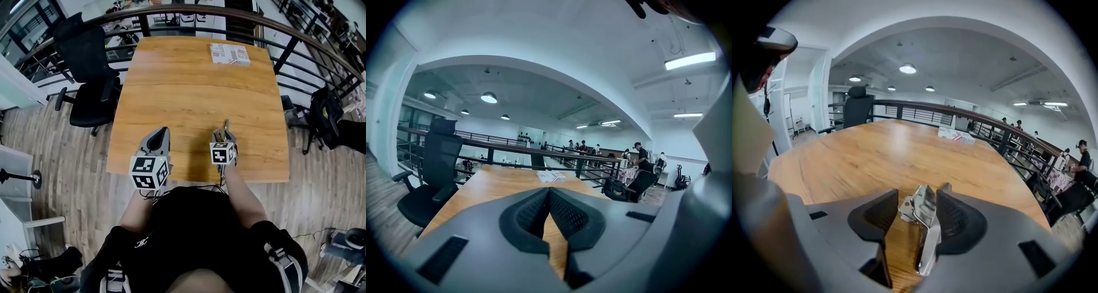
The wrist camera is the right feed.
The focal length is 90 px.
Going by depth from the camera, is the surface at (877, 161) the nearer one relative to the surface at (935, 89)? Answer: yes
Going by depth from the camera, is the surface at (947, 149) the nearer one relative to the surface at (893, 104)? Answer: yes
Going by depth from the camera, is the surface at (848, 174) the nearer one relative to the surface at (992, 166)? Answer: yes
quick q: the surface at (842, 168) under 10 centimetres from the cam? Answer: no
